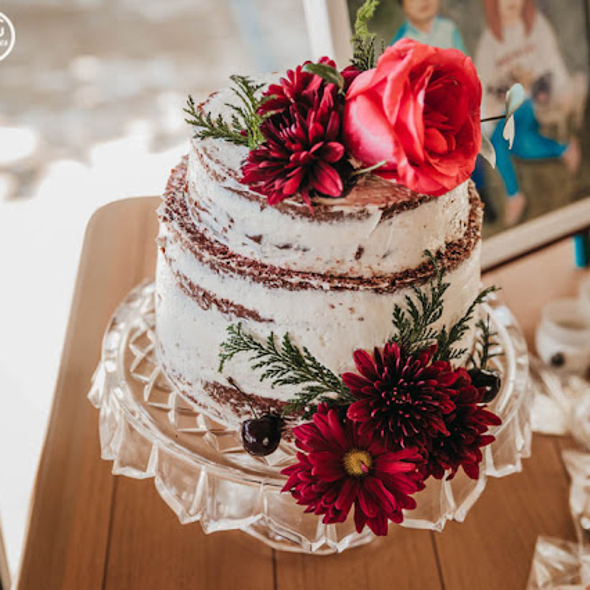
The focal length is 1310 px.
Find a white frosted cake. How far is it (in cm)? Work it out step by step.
Pixel: (295, 270)
Edges: (157, 295), (478, 234)
Span in the image = sqrt((478 - 157)^2 + (295 - 234)^2) = 327 px
True span ≈ 16.3 cm
Distance = focal length * true span / span in the image = 1310 * 16.3 / 327 = 65.3 cm
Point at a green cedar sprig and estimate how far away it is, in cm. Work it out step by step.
Pixel: (285, 367)
Edges: (227, 338), (352, 400)
Span in the image = sqrt((352 - 227)^2 + (400 - 338)^2) = 140 px
True span ≈ 7.0 cm
Distance = focal length * true span / span in the image = 1310 * 7.0 / 140 = 65.5 cm
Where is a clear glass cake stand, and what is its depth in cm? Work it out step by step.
Pixel: (247, 479)
Edges: (101, 430), (517, 467)
Span in the image = sqrt((517 - 101)^2 + (467 - 430)^2) = 418 px
True span ≈ 22.8 cm
Distance = focal length * true span / span in the image = 1310 * 22.8 / 418 = 71.5 cm
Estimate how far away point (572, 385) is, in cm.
93.0
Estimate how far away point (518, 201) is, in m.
0.97
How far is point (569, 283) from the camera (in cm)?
104.5
